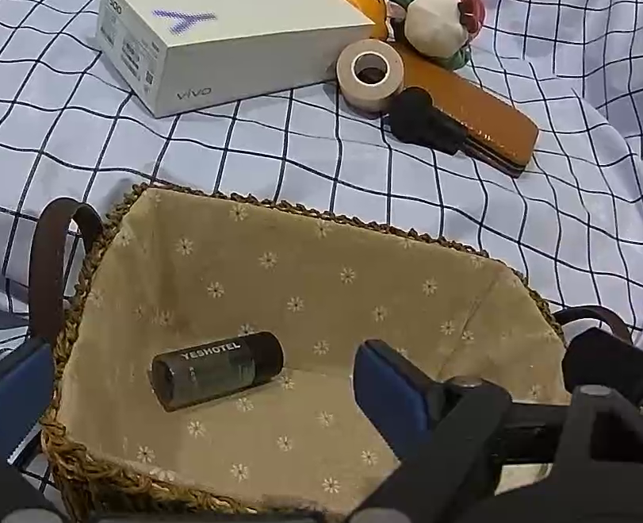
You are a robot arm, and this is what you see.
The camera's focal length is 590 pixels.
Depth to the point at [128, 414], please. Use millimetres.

244 millimetres

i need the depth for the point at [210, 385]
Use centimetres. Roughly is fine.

29 centimetres

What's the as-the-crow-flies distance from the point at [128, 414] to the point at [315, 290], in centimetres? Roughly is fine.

13 centimetres

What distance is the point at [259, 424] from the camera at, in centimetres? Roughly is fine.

30 centimetres

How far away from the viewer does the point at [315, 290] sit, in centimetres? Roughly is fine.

33 centimetres

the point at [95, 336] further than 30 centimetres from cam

no

